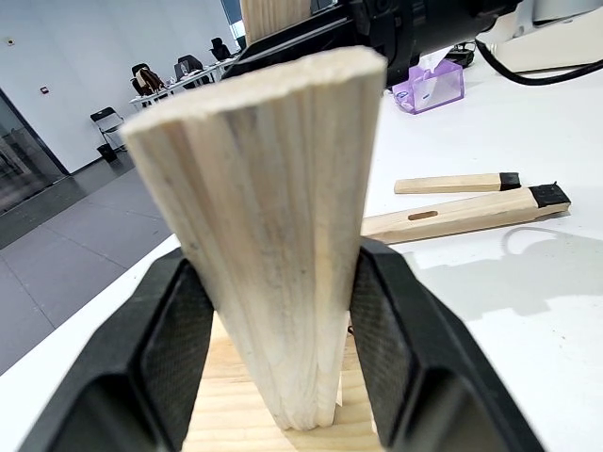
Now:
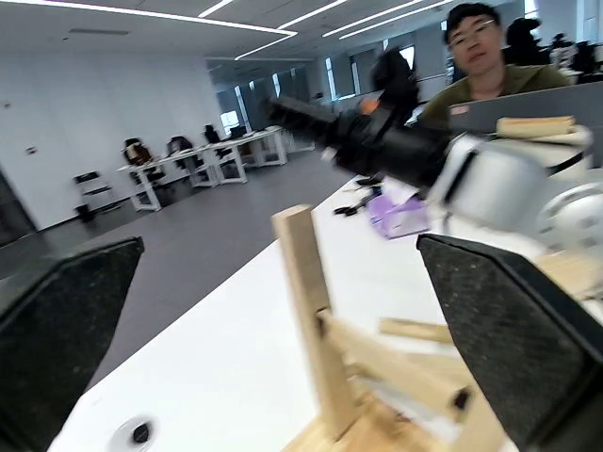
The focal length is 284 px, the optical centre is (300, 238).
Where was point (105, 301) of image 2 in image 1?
on the gripper
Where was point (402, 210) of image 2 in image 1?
[432, 76]
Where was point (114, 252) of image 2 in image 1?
on the gripper
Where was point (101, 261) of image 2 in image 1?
on the gripper
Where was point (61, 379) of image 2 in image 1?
on the gripper
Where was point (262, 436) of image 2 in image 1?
hidden
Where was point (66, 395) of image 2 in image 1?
on the gripper
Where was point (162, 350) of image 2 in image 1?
hidden
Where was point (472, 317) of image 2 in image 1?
on the gripper
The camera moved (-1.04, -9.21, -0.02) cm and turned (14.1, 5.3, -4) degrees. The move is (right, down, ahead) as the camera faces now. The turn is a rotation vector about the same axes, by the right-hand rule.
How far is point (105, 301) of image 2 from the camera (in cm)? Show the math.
In image 1: it moves with the camera, so can't triangulate
Estimated depth ≈ 7.5 cm
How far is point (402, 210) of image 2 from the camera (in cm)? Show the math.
In image 1: (432, 76)
Lens distortion: small
Without the rotation = (432, 76) rotated by (-14.1, -5.3, 4) degrees = (398, 170)
Shift in y = 170 - 210 = -40 px
Pixels from centre = 170 - 238 = -68 px
Depth = (focal length * move down - pixels from centre * move ahead) / shift = (284 * (-9.21) - (-68) * (-0.02)) / (-40) = (-2615.64 - 1.36) / (-40) = -2617 / (-40) = 65.4 cm
